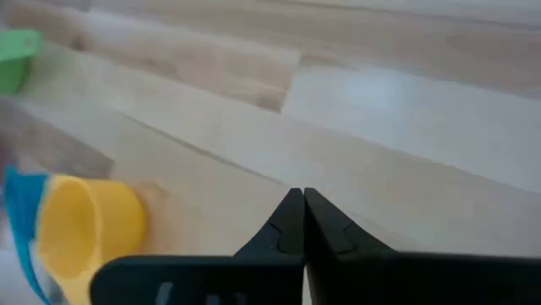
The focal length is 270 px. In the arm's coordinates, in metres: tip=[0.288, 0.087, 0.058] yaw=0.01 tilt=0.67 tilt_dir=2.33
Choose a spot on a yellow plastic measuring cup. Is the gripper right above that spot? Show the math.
Yellow plastic measuring cup: at (78, 235)
Going straight down, the gripper lands at: (342, 195)
Error right in the picture ≈ -0.199 m
Error up in the picture ≈ -0.036 m
Picture right, in the arm's axes = (cos(yaw), sin(yaw)) = (cos(0.01), sin(0.01)) = (1.000, 0.010)
Picture up, in the arm's axes = (-sin(yaw), cos(yaw)) = (-0.010, 1.000)
Move = error right * picture right + error up * picture up = -0.199 * (1.000, 0.010) + (-0.036) * (-0.010, 1.000) = (-0.199, -0.038) m
Goal = tip + move = (0.288, 0.087) + (-0.199, -0.038) = (0.089, 0.049) m
Distance to move = sqrt((-0.199)^2 + (-0.038)^2) = 0.203 m
Lined up (within 0.02 m)? 0.203 >= 0.02, so no
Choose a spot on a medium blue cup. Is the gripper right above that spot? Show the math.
Medium blue cup: at (23, 185)
Going straight down, the gripper lands at: (342, 195)
Error right in the picture ≈ -0.306 m
Error up in the picture ≈ 0.003 m
Picture right, in the arm's axes = (cos(yaw), sin(yaw)) = (cos(0.01), sin(0.01)) = (1.000, 0.010)
Picture up, in the arm's axes = (-sin(yaw), cos(yaw)) = (-0.010, 1.000)
Move = error right * picture right + error up * picture up = -0.306 * (1.000, 0.010) + 0.003 * (-0.010, 1.000) = (-0.306, 0.000) m
Goal = tip + move = (0.288, 0.087) + (-0.306, 0.000) = (-0.018, 0.087) m
Distance to move = sqrt((-0.306)^2 + 0.000^2) = 0.306 m
Lined up (within 0.02 m)? 0.306 >= 0.02, so no
